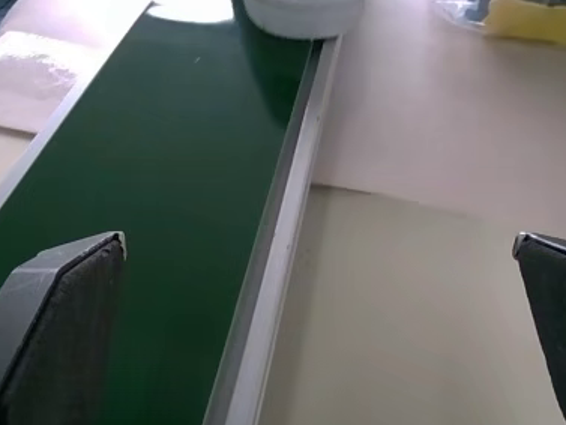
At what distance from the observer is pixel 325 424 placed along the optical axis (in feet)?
0.64

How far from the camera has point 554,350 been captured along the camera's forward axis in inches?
3.61

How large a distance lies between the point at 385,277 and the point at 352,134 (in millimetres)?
97

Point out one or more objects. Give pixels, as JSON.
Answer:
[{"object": "green conveyor", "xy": [155, 167]}]

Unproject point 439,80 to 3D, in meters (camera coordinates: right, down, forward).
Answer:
(0.095, -0.080, 0.361)

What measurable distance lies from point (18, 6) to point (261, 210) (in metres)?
0.29

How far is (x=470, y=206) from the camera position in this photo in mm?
282

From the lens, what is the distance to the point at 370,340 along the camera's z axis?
0.22 meters

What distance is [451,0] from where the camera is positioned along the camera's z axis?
0.40 m

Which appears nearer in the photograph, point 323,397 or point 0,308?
point 0,308

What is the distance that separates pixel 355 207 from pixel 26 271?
20.7cm

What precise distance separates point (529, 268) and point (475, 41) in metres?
0.33

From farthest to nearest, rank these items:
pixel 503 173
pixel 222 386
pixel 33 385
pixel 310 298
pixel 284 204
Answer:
pixel 503 173 → pixel 310 298 → pixel 284 204 → pixel 222 386 → pixel 33 385

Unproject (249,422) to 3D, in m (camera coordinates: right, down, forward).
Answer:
(-0.008, 0.048, 0.132)

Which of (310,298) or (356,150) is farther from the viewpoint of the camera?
(356,150)

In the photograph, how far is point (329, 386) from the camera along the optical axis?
8.10 inches

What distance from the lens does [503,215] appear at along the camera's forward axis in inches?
10.94

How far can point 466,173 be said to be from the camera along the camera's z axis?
0.30 m
